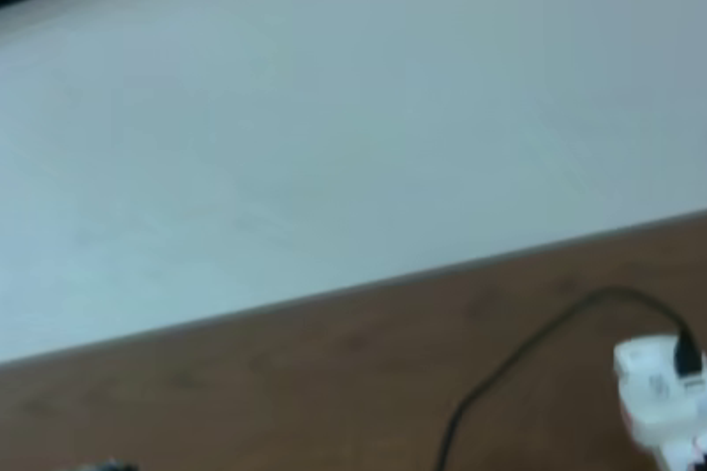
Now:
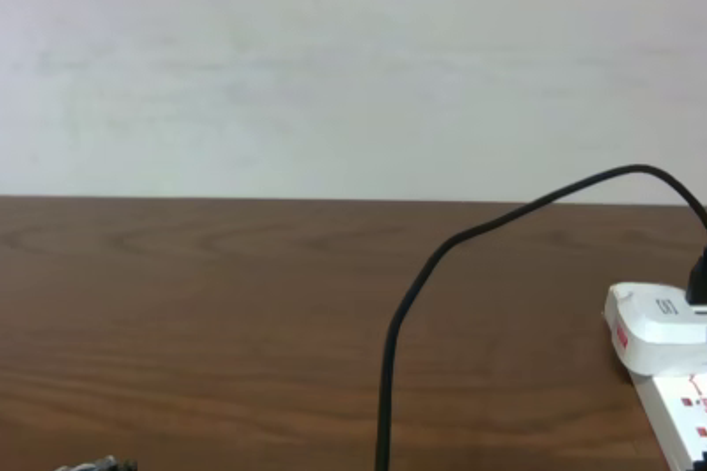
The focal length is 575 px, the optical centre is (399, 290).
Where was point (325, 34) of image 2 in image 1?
[313, 155]
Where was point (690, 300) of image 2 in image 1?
[679, 373]
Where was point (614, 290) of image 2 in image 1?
[617, 357]
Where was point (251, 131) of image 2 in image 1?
[271, 247]
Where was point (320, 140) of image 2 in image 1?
[332, 240]
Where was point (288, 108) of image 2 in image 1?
[297, 221]
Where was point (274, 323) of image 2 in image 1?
[335, 442]
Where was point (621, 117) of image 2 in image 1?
[599, 155]
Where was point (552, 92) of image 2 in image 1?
[529, 150]
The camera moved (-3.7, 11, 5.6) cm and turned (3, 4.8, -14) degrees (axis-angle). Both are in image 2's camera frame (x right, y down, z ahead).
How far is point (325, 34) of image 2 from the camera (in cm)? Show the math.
In image 1: (313, 155)
Lens distortion: small
With the camera's turn undone = (313, 155) rotated by (-3, -4.8, 14) degrees = (297, 162)
Shift in y = 162 - 34 = 128 px
Pixels from centre = 162 - 290 = -128 px
Depth = (focal length * move down - pixels from centre * move ahead) / shift = (575 * 11 - (-128) * 5.6) / 128 = (6325 - (-716.8)) / 128 = 7041.8 / 128 = 55.0 cm
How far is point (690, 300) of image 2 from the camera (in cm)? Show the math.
In image 1: (679, 373)
Lens distortion: small
With the camera's turn undone = (679, 373) rotated by (-3, -4.8, 14) degrees = (594, 459)
Shift in y = 459 - 300 = 159 px
Pixels from centre = 459 - 290 = 169 px
Depth = (focal length * move down - pixels from centre * move ahead) / shift = (575 * 11 - 169 * 5.6) / 159 = (6325 - 946.4) / 159 = 5378.6 / 159 = 33.8 cm
